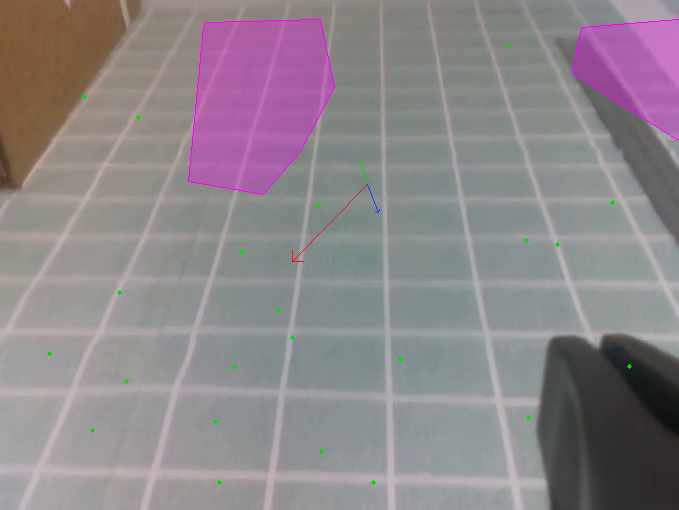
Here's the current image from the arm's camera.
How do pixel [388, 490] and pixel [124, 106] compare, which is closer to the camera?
pixel [388, 490]
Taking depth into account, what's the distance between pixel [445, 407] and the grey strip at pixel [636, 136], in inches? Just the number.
11.6
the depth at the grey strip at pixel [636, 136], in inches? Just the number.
19.6
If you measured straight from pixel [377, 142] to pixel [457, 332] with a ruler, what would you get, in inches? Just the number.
7.9
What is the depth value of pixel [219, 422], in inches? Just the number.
11.8
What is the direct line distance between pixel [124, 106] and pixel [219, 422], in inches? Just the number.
13.3
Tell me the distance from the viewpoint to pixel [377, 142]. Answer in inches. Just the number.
19.6
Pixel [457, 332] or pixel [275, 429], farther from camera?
pixel [457, 332]
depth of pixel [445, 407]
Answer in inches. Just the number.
12.0
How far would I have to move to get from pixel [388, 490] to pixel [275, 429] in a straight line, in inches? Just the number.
2.2
